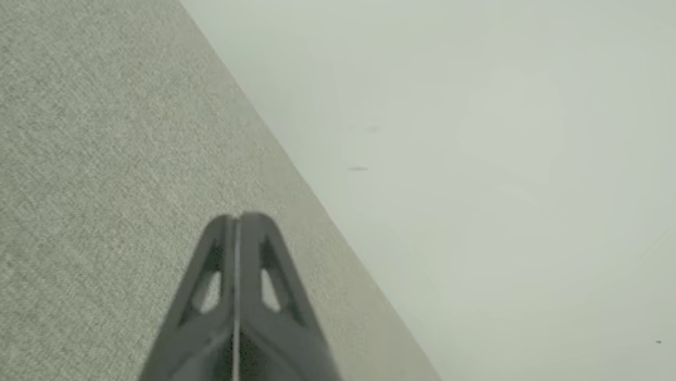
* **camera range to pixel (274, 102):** 24.4 inches
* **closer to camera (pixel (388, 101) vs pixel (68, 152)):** Pixel (68, 152)
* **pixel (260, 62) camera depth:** 23.6 inches
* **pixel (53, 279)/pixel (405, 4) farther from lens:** Pixel (405, 4)
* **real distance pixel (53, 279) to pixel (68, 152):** 2.3 inches
